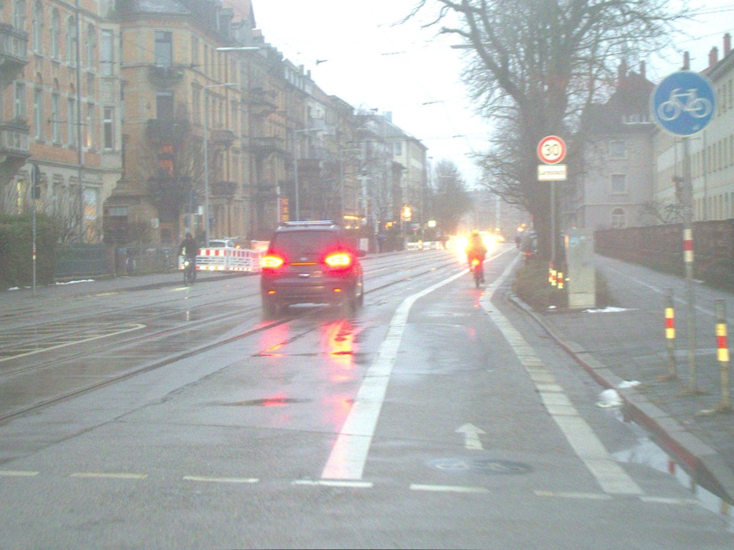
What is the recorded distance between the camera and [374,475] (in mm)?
10200

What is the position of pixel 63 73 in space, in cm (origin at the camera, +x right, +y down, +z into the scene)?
(-1369, -908, 7078)

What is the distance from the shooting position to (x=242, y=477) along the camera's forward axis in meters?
10.0

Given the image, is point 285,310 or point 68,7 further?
point 68,7

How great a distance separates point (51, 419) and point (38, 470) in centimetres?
306

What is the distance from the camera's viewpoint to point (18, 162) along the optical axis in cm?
6397

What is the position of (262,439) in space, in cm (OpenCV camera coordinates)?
(-79, 123, 1182)

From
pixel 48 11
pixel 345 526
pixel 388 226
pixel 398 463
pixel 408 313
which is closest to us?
pixel 345 526

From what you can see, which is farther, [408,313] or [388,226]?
[388,226]

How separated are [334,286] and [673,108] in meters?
15.9

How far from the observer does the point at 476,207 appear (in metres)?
33.8

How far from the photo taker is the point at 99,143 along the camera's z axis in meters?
75.7

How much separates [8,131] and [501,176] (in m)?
33.0

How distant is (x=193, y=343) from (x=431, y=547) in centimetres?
6143

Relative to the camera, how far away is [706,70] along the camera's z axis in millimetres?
14183

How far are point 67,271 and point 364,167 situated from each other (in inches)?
777

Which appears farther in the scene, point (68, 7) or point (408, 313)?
point (68, 7)

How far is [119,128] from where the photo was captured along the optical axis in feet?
260

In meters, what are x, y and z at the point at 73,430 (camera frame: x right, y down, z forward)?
(-2.33, 1.22, 12.44)

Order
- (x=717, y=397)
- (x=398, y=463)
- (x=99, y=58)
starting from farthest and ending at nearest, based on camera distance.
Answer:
(x=99, y=58)
(x=717, y=397)
(x=398, y=463)

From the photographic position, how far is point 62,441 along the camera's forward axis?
11.7 meters

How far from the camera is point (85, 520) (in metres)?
8.47

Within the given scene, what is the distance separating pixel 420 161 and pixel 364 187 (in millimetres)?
1336
